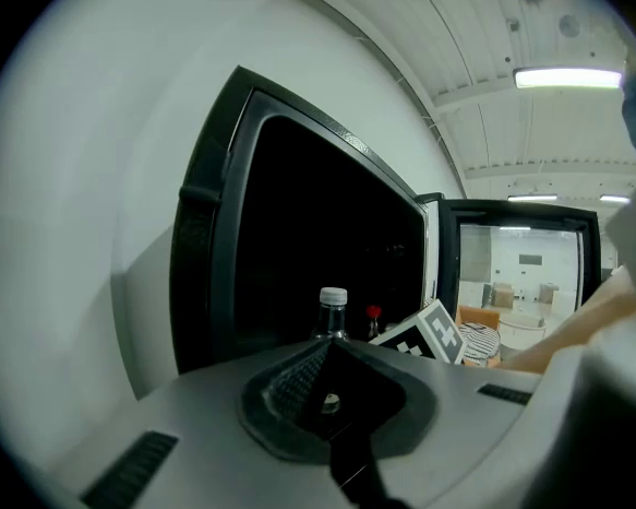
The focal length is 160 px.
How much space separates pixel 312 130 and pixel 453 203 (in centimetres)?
28.8

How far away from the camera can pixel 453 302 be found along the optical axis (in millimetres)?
248

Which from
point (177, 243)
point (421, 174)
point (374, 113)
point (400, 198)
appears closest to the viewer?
point (177, 243)

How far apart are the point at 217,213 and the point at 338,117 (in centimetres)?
82.5

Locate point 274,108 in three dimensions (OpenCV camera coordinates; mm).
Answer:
(-34, -111, 101)

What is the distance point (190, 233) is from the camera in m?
0.076

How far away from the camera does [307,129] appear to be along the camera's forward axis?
0.399 ft

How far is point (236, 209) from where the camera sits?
0.292ft

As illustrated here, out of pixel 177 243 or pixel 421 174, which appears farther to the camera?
pixel 421 174

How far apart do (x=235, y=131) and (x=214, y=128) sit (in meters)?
0.013

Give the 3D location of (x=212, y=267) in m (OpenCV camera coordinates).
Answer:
(-0.058, 0.007, 0.082)

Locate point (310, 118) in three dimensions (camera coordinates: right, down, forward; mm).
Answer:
(-8, -119, 122)

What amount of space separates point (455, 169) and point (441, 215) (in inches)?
131.54

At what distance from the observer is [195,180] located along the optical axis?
7.6 cm

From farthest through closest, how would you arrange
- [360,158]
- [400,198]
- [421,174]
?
[421,174] → [400,198] → [360,158]

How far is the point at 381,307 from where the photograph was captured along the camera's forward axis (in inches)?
12.49

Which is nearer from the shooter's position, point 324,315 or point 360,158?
point 360,158

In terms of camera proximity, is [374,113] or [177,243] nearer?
[177,243]

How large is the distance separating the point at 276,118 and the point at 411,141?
1578 millimetres

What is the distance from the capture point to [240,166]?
8.9 centimetres

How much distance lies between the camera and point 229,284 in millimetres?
88

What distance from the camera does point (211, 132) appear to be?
7.8 cm

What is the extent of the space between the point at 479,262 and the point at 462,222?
0.086m
